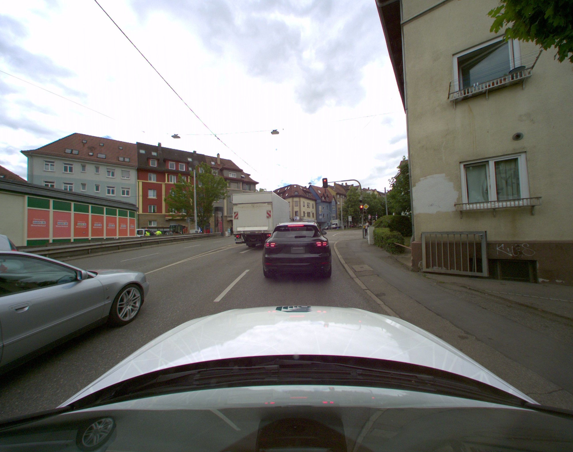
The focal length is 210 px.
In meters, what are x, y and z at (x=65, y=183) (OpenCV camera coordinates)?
(-38.65, -7.04, 36.91)

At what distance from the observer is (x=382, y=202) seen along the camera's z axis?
3088 inches

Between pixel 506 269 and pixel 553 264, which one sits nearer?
pixel 553 264

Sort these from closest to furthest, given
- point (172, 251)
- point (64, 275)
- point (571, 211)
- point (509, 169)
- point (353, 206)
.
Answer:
point (64, 275) → point (571, 211) → point (509, 169) → point (172, 251) → point (353, 206)

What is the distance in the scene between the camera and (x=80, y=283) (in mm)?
2770

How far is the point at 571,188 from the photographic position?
4.68 meters

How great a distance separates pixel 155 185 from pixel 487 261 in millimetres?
52301

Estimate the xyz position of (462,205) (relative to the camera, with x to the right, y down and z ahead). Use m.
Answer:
(4.60, -0.51, 5.74)

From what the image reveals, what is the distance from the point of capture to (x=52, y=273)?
99.3 inches

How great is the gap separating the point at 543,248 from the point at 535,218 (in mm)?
679

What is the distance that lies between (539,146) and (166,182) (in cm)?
5200

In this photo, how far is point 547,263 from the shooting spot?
4788 mm

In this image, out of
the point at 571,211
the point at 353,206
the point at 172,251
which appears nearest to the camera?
the point at 571,211

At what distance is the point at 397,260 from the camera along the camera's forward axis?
24.5ft

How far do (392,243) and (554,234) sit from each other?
167 inches

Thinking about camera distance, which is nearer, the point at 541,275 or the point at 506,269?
the point at 541,275

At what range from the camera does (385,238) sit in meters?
9.29

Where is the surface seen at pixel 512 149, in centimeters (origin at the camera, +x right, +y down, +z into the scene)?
(538, -180, 521)

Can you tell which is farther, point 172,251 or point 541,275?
point 172,251

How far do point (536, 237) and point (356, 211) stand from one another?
60.1 metres

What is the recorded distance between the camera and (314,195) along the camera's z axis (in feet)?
261

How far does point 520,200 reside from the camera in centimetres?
508

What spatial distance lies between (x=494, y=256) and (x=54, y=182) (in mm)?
54747
